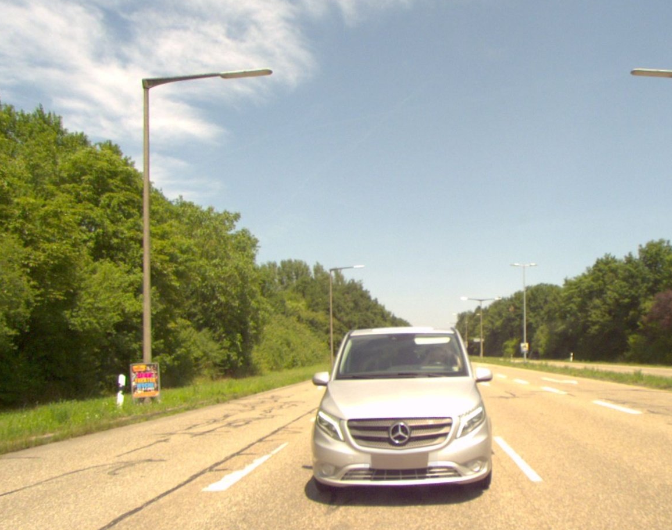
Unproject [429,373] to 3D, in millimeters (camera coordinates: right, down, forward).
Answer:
(1319, 1490, 6986)

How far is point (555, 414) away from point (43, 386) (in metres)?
16.0

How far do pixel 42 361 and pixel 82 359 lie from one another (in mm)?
1249

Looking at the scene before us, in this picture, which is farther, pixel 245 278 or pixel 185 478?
pixel 245 278

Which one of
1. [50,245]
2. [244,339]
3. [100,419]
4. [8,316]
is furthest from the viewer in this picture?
[244,339]

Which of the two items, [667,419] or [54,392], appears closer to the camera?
[667,419]

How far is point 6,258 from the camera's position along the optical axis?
44.1 ft

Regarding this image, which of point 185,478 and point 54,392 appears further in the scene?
point 54,392

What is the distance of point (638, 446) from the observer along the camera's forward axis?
770cm

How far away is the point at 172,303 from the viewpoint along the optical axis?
25.6 m

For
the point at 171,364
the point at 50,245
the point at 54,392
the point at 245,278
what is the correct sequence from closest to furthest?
the point at 50,245 → the point at 54,392 → the point at 171,364 → the point at 245,278

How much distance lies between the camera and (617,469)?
20.4ft

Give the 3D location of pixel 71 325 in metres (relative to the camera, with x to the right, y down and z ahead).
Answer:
(-7.46, 1.92, 16.74)

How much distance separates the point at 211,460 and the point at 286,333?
44.4 meters

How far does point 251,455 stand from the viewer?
28.1 feet

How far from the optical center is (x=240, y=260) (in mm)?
33801

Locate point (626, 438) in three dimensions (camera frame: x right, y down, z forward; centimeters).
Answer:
(514, 302, 830)

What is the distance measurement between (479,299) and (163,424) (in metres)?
66.4

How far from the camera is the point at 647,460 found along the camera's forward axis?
6.63m

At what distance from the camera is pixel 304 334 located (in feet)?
200

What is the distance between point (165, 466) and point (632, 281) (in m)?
57.1

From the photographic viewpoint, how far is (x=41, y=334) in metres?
18.4

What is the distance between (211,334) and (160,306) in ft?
24.4
